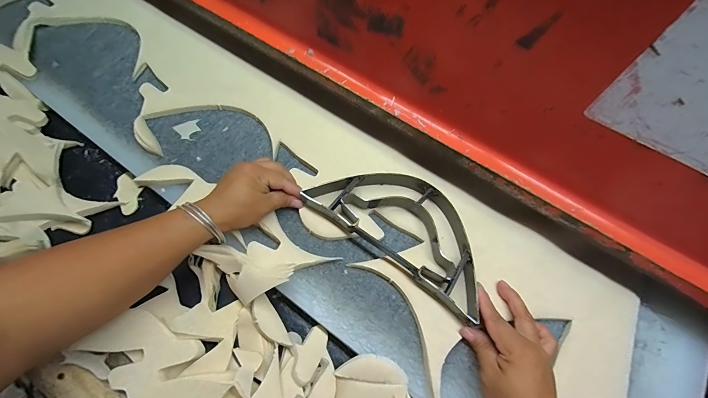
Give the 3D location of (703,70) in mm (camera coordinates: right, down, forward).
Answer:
(242, -89, 221)

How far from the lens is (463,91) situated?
1.152ft

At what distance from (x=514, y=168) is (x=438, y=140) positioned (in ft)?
0.32

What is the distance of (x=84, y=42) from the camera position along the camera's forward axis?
0.55m

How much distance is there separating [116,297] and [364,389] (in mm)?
272

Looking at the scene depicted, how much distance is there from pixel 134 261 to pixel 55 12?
0.55 metres

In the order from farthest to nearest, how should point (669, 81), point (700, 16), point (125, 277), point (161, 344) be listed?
point (161, 344) > point (125, 277) > point (669, 81) > point (700, 16)

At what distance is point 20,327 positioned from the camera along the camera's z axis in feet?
0.86

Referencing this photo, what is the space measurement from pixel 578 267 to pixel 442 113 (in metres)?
0.27

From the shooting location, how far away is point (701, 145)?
255 millimetres

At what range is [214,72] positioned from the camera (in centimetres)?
54.5

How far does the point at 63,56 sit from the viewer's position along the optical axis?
0.53 m

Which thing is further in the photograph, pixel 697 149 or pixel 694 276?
pixel 694 276

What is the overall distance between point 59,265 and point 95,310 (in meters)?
0.05

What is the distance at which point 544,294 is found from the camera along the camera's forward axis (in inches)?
15.73

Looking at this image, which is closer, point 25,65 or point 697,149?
point 697,149

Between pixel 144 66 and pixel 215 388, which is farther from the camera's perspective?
pixel 144 66

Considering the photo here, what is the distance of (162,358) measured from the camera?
0.34 metres

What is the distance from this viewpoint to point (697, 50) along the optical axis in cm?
21.5

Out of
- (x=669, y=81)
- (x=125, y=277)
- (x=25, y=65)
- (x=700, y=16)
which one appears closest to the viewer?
(x=700, y=16)

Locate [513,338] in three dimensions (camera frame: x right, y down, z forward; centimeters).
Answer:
(16.4, 14.3, 32.8)

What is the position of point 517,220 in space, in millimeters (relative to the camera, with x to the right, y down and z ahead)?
(224, 30, 436)

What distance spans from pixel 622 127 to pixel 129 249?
0.47m
